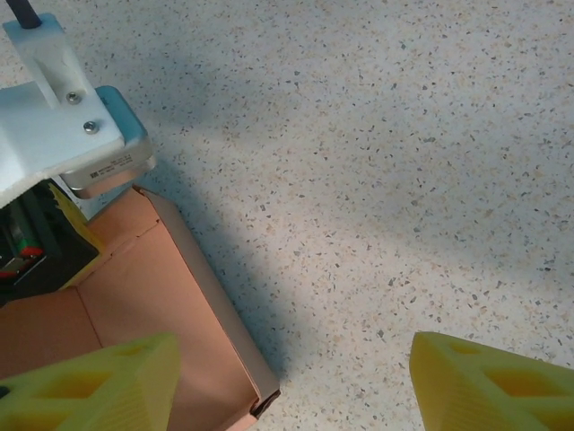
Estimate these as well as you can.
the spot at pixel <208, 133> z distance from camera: 26.9 centimetres
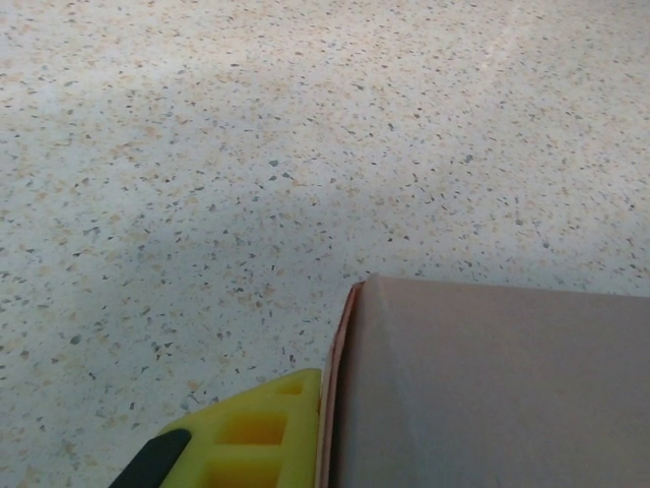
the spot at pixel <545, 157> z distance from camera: 23.4 centimetres
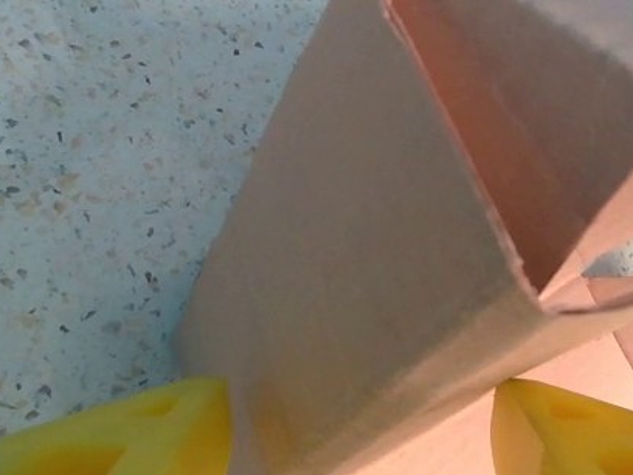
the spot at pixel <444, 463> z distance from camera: 16.2 centimetres
